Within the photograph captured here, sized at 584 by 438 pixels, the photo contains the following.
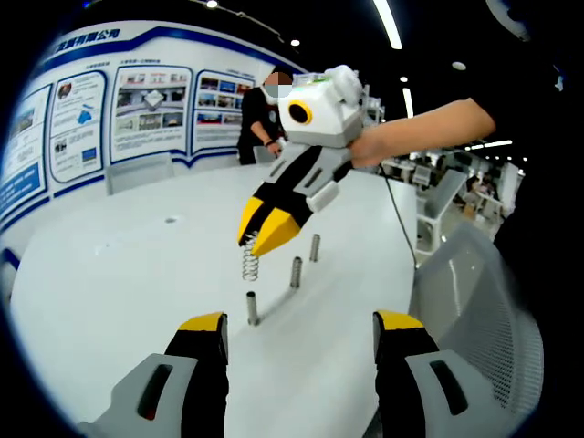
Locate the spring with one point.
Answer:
[251, 261]

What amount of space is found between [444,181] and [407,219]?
88.4 cm

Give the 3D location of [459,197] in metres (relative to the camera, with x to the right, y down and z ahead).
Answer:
(4.382, -0.709, 3.834)

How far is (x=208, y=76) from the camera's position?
1.673m

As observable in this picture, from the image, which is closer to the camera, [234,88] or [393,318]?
[393,318]

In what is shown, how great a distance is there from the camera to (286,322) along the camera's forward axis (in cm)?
24.4

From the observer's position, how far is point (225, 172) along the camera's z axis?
43.39 inches

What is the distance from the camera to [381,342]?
0.072 meters

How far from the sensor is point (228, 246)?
39.5cm

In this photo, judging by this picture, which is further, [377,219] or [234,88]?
[234,88]

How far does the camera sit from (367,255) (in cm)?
41.8

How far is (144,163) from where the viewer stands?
766mm

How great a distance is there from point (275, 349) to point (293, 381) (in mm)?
49

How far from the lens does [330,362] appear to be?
0.190 meters

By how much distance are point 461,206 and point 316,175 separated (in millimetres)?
5476

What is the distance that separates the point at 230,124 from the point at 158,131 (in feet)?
3.389

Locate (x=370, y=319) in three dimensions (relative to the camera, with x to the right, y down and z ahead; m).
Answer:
(0.112, 0.146, 0.253)

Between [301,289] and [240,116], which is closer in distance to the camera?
[301,289]
